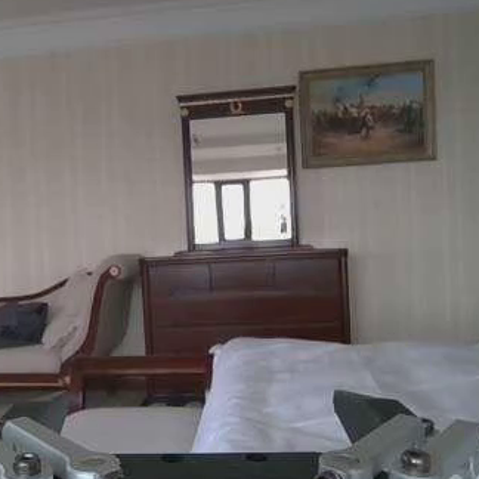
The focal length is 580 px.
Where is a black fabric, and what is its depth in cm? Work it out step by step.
Location: (15, 324)
Opposite edges: (8, 303), (11, 346)
Apparent size = sqrt((11 - 8)^2 + (346 - 303)^2) = 43 px
Real size ≈ 26.7 cm
Distance from the camera = focal length * real size / apparent size = 580 * 26.7 / 43 = 360.1 cm
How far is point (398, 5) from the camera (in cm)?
351.8
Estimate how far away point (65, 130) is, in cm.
384.2
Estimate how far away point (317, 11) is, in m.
3.59
